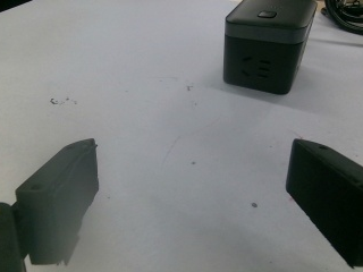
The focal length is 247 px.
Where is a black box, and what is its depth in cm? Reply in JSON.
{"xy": [269, 46], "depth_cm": 18.2}
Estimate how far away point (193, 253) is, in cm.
12.6
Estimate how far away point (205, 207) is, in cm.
14.3
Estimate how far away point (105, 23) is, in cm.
36.7
